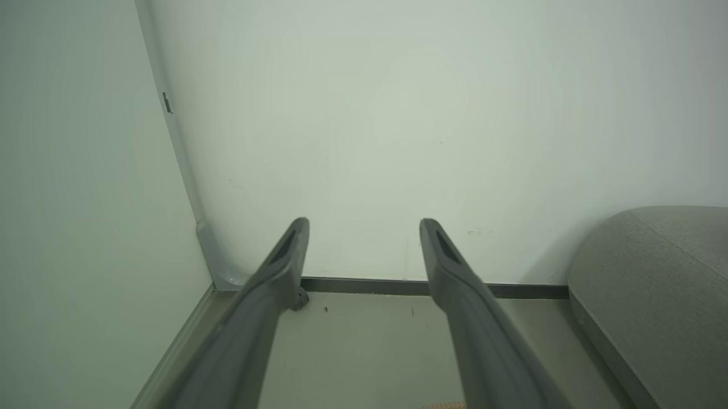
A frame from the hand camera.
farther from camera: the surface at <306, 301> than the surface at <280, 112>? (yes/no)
Yes.

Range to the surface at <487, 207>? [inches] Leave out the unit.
24.5

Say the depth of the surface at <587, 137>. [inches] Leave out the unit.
21.0

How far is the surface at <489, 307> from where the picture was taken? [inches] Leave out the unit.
3.3

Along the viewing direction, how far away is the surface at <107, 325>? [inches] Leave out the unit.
15.6

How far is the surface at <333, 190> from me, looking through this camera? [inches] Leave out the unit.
24.2

